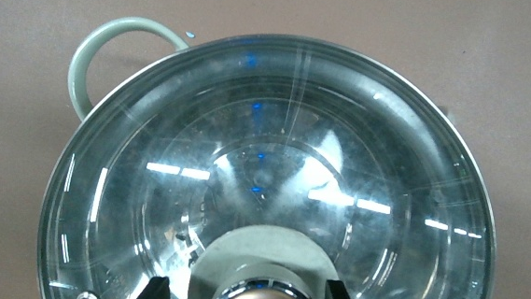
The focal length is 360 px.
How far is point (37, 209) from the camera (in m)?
0.324
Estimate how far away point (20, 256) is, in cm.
33.0
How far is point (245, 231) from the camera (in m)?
0.154
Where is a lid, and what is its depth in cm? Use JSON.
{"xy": [129, 186], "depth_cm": 21.0}
